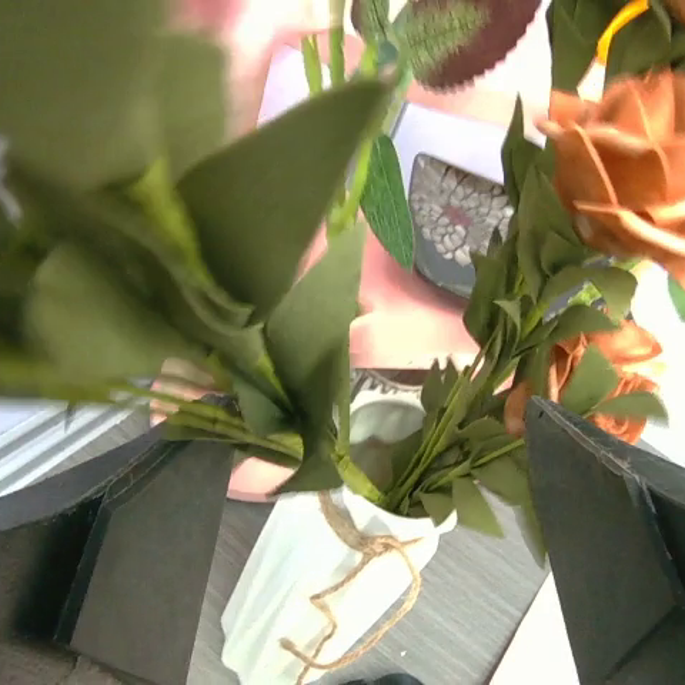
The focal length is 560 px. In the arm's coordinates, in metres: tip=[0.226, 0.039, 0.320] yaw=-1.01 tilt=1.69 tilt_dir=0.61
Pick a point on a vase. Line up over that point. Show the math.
Vase: pixel (307, 578)
Where the gripper would land: below the picture
Offset right in the picture ≈ 0.014 m
Offset up in the picture ≈ 0.013 m
Picture right, in the arm's axes = (cos(yaw), sin(yaw)) = (cos(-1.01), sin(-1.01)) = (0.532, -0.847)
Picture up, in the arm's axes = (-sin(yaw), cos(yaw)) = (0.847, 0.532)
Move = offset right × picture right + offset up × picture up = 0.014 × (0.532, -0.847) + 0.013 × (0.847, 0.532) = (0.018, -0.005) m
New position = tip + move = (0.226, 0.039) + (0.018, -0.005) = (0.244, 0.034) m
Length of the move = √(0.018² + (-0.005)²) = 0.019 m
Lined up before moving (within 0.02 m)? 0.019 < 0.02, so yes
